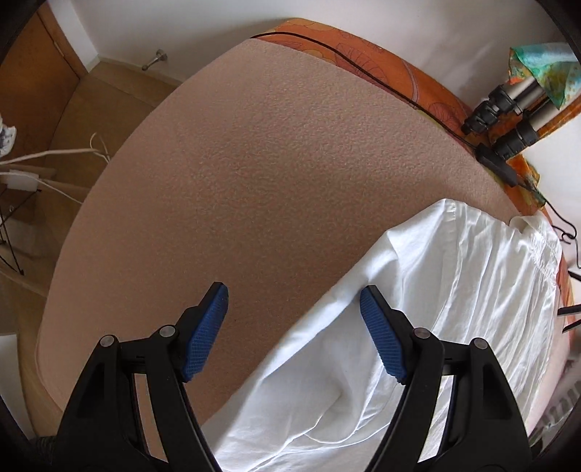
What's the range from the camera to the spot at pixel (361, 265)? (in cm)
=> 11.8 centimeters
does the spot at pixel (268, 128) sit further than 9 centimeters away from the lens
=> Yes
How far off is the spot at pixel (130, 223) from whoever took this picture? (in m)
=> 0.125 meters
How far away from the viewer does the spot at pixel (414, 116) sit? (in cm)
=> 17.4 centimeters
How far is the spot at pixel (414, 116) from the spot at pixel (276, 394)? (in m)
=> 0.260 meters
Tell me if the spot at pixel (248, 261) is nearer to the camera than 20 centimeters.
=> Yes
